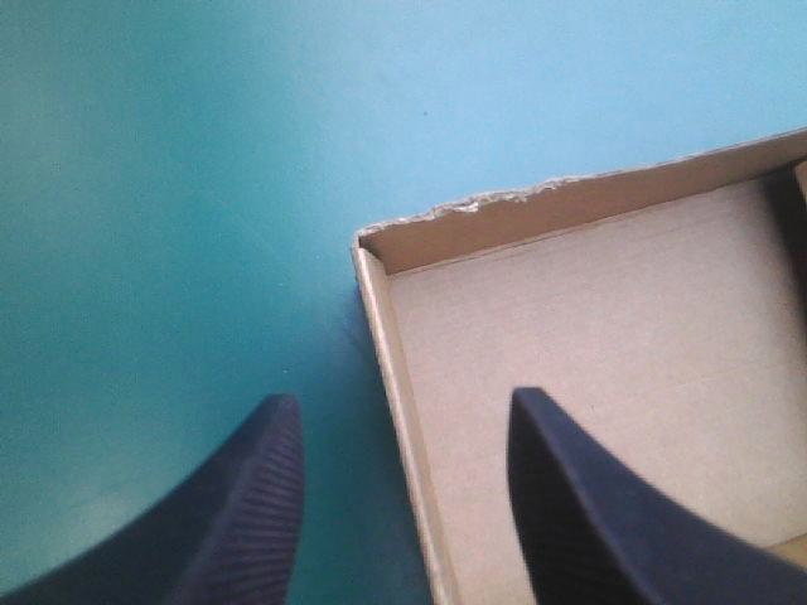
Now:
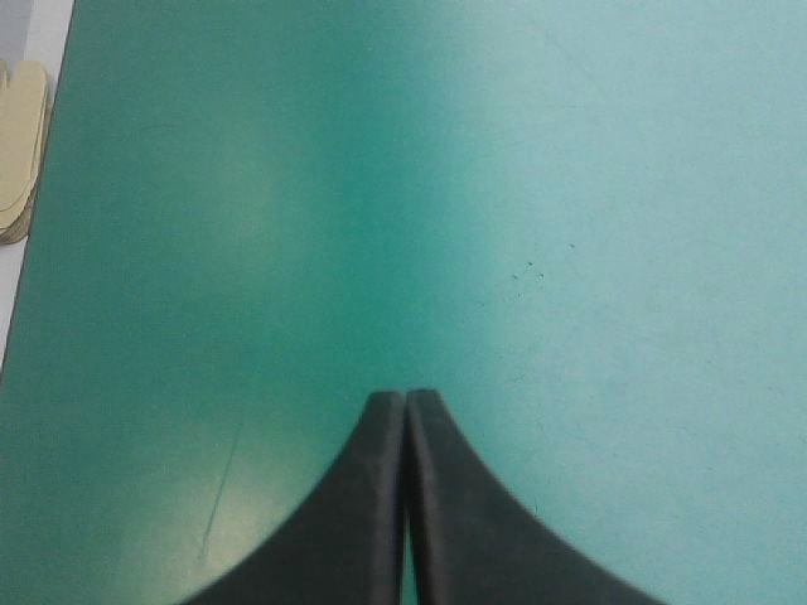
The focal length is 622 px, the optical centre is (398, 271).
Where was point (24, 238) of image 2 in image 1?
out of view
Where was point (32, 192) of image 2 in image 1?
out of view
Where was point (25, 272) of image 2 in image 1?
out of view
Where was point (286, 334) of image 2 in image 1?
out of view
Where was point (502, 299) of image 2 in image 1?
out of view
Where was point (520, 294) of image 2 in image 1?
out of view
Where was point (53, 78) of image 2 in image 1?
out of view
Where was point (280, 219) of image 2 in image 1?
out of view
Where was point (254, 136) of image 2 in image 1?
out of view
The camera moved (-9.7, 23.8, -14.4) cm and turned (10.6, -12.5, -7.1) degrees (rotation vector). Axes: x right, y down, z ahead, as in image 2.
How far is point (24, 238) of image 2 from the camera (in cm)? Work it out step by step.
Match in image 1: out of view, so can't triangulate
Depth by eye: about 47.8 cm
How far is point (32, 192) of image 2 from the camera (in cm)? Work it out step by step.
Match in image 1: out of view, so can't triangulate
Depth by eye: about 48.8 cm
